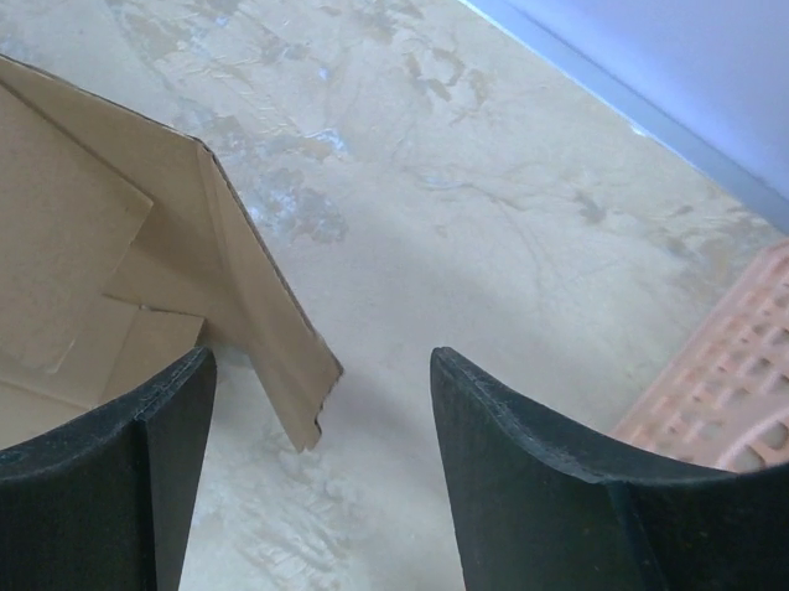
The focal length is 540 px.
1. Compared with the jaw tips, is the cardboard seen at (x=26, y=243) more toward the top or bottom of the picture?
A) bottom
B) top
B) top
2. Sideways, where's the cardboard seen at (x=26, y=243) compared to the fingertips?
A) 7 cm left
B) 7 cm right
A) 7 cm left
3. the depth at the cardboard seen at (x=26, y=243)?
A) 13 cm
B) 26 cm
A) 13 cm
